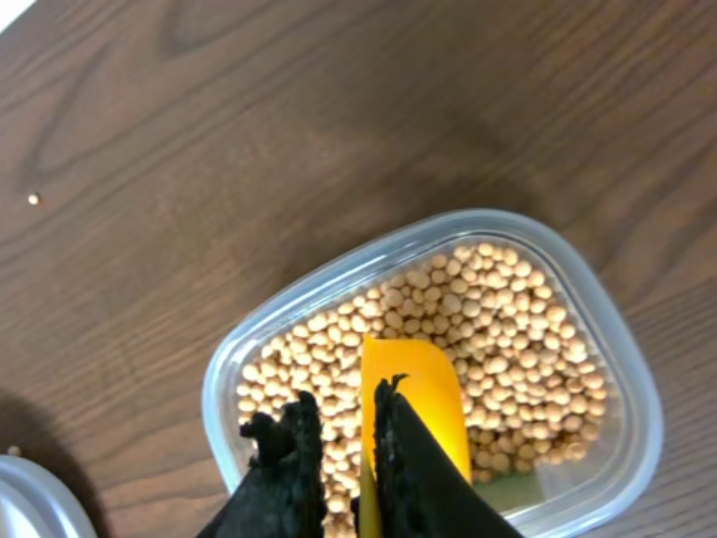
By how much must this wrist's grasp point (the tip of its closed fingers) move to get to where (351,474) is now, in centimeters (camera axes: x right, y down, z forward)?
(0.2, 5.3, 11.2)

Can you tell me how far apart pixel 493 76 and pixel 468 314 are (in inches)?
4.93

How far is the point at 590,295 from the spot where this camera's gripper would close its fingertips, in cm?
11.3

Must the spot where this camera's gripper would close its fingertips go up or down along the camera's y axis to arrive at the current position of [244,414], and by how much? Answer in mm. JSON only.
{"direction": "down", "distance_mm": 28}

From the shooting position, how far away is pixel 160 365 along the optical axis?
28.8cm

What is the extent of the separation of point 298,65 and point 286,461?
0.244 metres

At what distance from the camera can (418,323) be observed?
0.206m

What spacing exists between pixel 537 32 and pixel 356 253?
0.491 feet

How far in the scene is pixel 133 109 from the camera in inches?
11.66

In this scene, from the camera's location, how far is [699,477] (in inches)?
8.65

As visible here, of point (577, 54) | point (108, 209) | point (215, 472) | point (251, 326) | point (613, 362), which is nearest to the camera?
point (613, 362)

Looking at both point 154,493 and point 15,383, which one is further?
point 15,383

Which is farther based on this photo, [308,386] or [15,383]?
[15,383]

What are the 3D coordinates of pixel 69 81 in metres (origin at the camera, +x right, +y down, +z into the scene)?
(-0.193, -0.125, 0.309)

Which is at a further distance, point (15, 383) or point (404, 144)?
point (15, 383)

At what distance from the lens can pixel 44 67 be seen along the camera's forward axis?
315mm

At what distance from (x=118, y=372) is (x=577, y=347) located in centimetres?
26.0

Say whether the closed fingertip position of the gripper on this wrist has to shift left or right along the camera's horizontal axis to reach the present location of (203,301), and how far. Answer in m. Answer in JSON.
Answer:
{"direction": "left", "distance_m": 0.086}

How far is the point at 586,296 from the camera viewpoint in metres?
0.168

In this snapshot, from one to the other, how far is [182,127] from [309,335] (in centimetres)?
16.3

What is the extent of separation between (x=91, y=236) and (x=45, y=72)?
12.1 centimetres

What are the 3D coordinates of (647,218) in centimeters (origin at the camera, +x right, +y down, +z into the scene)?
(13.1, -2.3, 22.6)

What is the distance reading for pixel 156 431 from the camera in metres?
0.288

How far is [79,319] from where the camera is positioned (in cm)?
30.4

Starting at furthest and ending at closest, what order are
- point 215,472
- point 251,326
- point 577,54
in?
1. point 215,472
2. point 577,54
3. point 251,326

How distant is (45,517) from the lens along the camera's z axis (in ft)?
0.890

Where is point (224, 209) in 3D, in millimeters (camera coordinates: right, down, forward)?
(-78, -34, 279)
